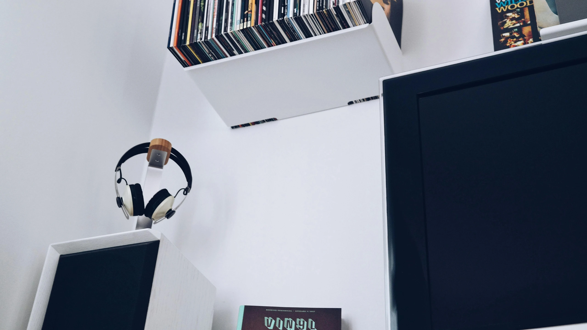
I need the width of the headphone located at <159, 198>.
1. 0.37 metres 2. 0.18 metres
2. 0.18 metres
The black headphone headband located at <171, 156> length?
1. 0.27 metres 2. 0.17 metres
2. 0.17 metres
